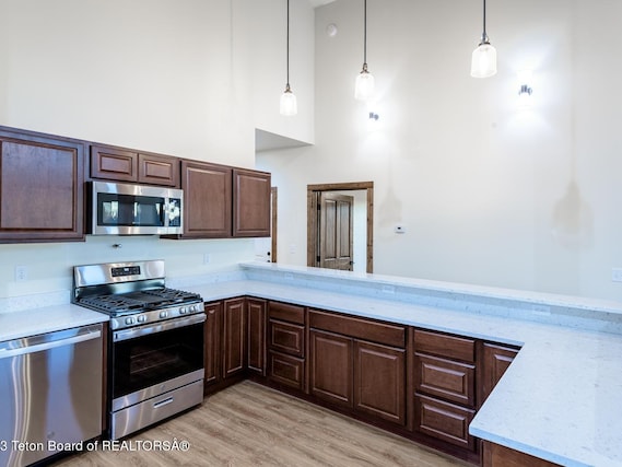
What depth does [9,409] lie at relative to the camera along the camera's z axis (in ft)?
6.97

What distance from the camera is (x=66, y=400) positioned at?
2.35m

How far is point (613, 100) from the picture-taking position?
11.9 feet

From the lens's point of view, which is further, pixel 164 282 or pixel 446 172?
pixel 446 172

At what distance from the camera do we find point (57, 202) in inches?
99.4

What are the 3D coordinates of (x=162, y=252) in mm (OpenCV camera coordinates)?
(-1412, 177, 3583)

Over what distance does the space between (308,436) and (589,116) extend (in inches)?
157

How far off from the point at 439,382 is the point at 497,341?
47 centimetres

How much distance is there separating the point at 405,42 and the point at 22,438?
17.5 ft

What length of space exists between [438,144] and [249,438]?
149 inches

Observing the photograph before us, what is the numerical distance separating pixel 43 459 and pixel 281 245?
4191 mm

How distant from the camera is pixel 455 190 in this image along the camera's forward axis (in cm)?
452

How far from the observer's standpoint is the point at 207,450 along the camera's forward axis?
2513mm

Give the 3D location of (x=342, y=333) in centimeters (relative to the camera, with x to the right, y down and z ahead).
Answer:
(25, 77, 290)

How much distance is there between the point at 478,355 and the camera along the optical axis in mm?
2298

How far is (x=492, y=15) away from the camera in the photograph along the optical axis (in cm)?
423

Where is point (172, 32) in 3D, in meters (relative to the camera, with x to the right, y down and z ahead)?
(-1.34, -1.94, 3.64)

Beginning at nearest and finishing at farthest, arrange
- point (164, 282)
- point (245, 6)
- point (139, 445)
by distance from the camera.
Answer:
point (139, 445)
point (164, 282)
point (245, 6)

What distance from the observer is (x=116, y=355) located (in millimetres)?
2563

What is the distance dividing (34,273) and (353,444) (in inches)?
101

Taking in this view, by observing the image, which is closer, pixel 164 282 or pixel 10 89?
pixel 10 89

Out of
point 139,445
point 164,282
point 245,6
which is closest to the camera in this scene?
point 139,445

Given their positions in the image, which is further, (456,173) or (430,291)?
(456,173)
